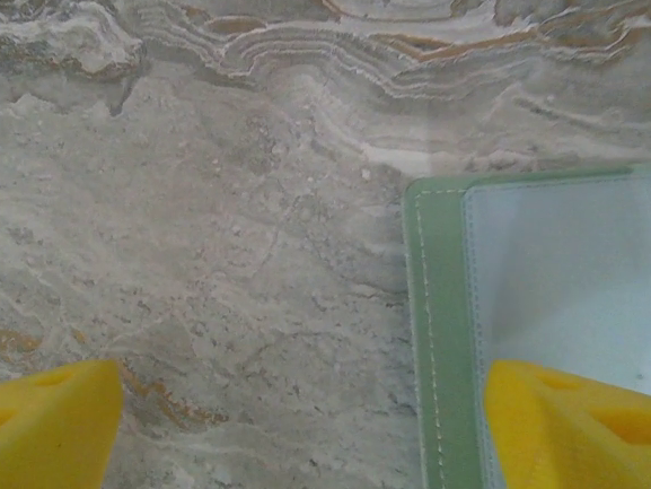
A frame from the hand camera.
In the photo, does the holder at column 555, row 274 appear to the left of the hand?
No
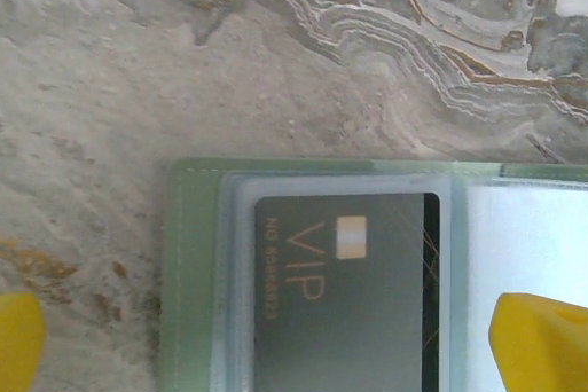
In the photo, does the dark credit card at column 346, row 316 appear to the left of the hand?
No
